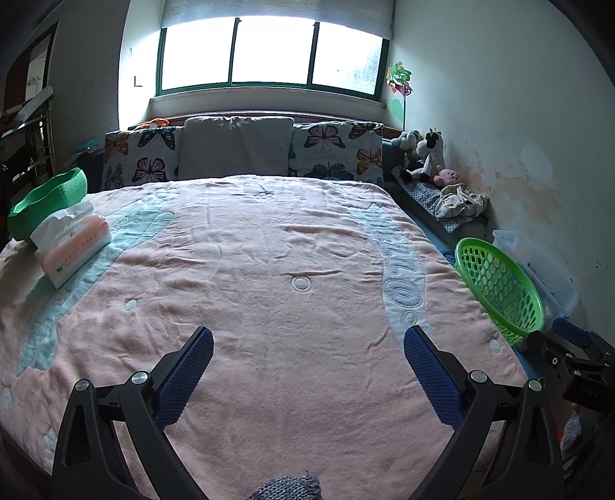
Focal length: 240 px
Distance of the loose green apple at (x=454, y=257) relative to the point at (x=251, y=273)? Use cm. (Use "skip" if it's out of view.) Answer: skip
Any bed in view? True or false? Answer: True.
